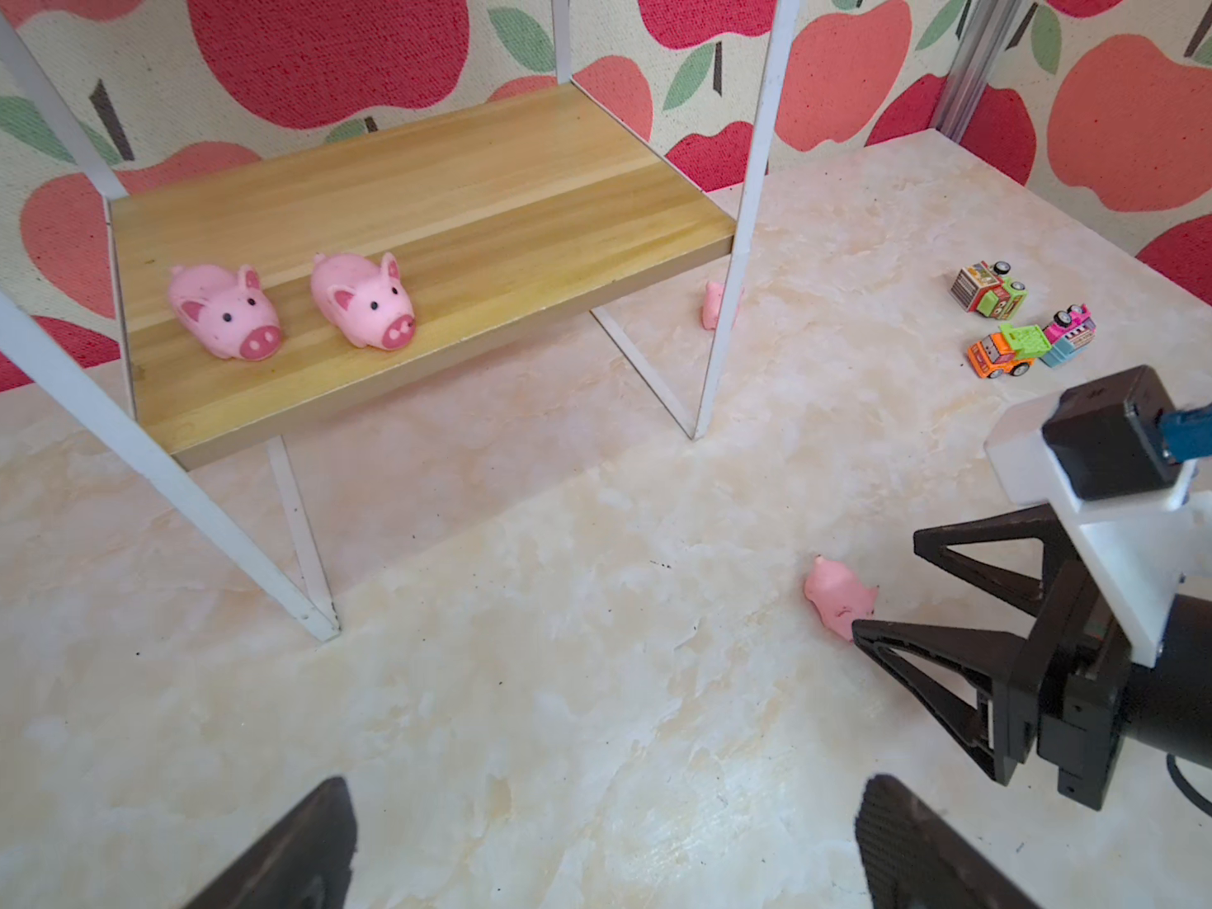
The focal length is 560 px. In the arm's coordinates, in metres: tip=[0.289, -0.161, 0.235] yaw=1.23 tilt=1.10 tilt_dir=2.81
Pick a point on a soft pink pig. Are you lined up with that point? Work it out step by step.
Soft pink pig: at (844, 603)
Where the gripper would land if lowered vertically: (611, 880)
Gap right in the image ≈ 0.144 m
Gap up in the image ≈ 0.129 m
Image right, in the arm's axes = (cos(yaw), sin(yaw)) = (cos(1.23), sin(1.23)) = (0.334, 0.942)
Image up, in the arm's axes = (-sin(yaw), cos(yaw)) = (-0.942, 0.334)
Move = gap right × image right + gap up × image up = 0.144 × (0.334, 0.942) + 0.129 × (-0.942, 0.334) = (-0.073, 0.179) m
Goal = tip + move = (0.289, -0.161) + (-0.073, 0.179) = (0.216, 0.018) m
Distance to move = √((-0.073)² + 0.179²) = 0.193 m
Lined up (within 0.02 m)? 0.193 ≥ 0.02, so no
